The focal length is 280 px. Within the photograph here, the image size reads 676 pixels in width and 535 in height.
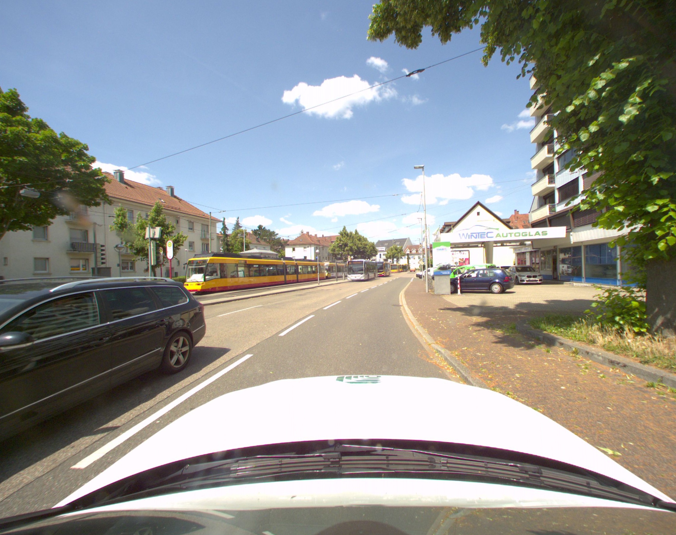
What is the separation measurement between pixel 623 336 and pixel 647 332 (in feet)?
1.54

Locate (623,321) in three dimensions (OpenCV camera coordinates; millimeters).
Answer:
(4714, 876, 4265)

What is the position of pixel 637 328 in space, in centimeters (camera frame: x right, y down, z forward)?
(471, 95, 405)

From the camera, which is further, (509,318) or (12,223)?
(12,223)

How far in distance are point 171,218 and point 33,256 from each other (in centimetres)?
1566

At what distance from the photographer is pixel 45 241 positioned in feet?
88.3

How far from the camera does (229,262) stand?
80.3ft

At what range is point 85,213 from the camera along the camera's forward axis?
3001cm

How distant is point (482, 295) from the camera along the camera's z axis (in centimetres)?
1425

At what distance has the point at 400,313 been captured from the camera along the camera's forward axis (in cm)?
993

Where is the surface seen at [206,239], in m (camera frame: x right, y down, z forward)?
(-20.27, -4.29, 44.35)

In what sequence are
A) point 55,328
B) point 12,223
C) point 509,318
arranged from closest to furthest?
1. point 55,328
2. point 509,318
3. point 12,223

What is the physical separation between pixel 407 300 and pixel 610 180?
10385 mm

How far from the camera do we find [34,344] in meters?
2.51

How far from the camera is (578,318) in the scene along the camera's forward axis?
5.00 m

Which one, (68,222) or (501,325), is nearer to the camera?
(501,325)

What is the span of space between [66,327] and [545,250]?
32322mm

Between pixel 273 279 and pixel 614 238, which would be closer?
pixel 614 238

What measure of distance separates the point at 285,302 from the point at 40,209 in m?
16.9

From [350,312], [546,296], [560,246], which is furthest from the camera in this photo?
[560,246]

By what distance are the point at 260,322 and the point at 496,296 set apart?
11362 millimetres

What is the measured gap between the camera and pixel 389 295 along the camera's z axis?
56.5ft

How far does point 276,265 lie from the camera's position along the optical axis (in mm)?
32183
